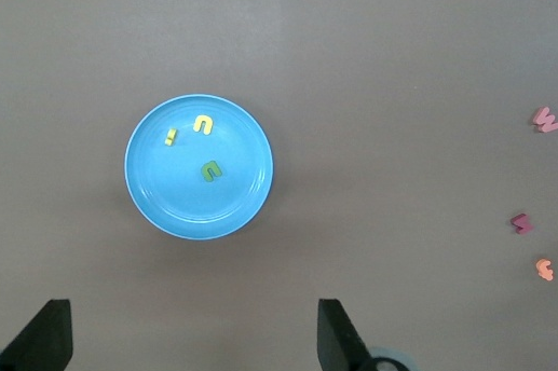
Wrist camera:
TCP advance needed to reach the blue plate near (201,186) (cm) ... 41.6
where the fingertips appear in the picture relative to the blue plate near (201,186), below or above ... below
